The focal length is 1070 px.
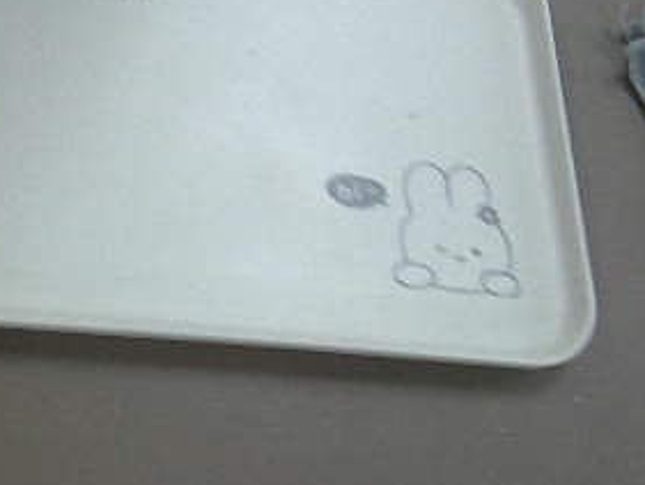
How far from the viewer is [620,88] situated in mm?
562

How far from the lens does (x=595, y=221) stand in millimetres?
520

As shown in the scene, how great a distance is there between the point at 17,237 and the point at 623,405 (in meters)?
0.271

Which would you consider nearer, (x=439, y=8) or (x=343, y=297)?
(x=343, y=297)

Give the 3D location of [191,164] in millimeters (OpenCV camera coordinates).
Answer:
(-56, -33, 459)

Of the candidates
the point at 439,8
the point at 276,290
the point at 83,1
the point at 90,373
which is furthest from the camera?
the point at 439,8

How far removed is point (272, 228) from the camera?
0.458 meters

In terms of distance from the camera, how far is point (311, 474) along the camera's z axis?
1.370ft

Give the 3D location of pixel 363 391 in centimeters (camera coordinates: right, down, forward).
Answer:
(1.7, 6.2, 44.1)

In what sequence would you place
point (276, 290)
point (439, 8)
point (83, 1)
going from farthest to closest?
point (439, 8), point (83, 1), point (276, 290)

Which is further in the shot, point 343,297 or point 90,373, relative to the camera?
point 343,297

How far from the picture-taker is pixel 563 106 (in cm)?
54.5

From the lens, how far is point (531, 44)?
1.810ft

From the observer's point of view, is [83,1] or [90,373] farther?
[83,1]

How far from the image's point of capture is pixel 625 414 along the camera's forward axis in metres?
0.478

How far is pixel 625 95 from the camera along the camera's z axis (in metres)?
0.561

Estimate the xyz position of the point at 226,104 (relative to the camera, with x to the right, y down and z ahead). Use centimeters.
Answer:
(-4.3, -6.1, 47.8)

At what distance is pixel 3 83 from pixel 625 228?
29.3 centimetres

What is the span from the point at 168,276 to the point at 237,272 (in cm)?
3.0

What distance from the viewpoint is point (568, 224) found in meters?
0.507

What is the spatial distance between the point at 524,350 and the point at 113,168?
0.193m

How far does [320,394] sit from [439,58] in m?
0.185
